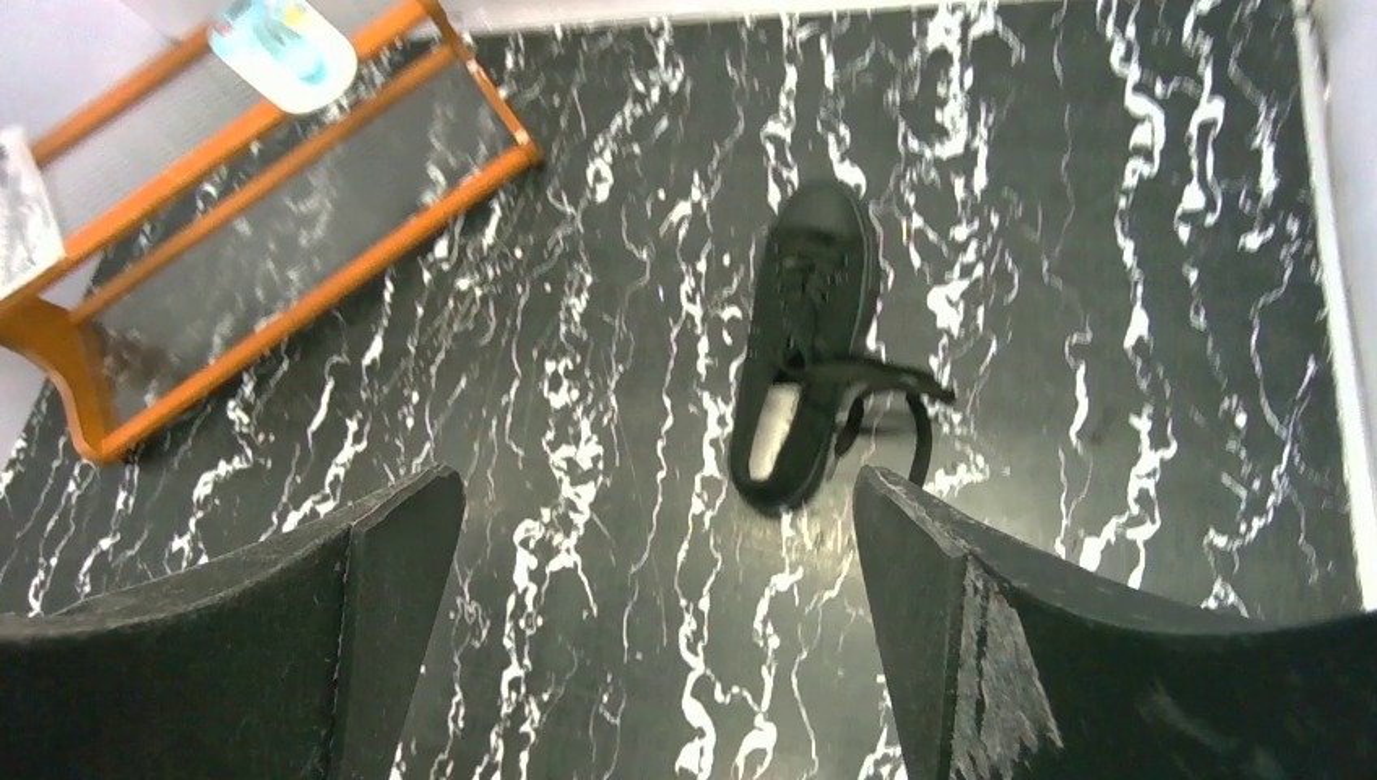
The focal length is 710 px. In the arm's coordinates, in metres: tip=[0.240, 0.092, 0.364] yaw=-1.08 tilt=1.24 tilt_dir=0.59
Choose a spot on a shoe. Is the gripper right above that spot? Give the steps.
Shoe: pixel (819, 255)
Where the gripper would land: (809, 598)
Offset right in the picture: about 0.027 m
Offset up in the picture: about 0.231 m
Picture right, in the arm's axes = (cos(yaw), sin(yaw)) = (cos(-1.08), sin(-1.08)) = (0.471, -0.882)
Picture up, in the arm's axes = (-sin(yaw), cos(yaw)) = (0.882, 0.471)
Move = offset right * picture right + offset up * picture up = 0.027 * (0.471, -0.882) + 0.231 * (0.882, 0.471) = (0.216, 0.085) m
New position = tip + move = (0.240, 0.092) + (0.216, 0.085) = (0.456, 0.177) m
Distance to move = sqrt(0.216^2 + 0.085^2) = 0.232 m
Lined up (within 0.02 m)? 0.232 >= 0.02, so no
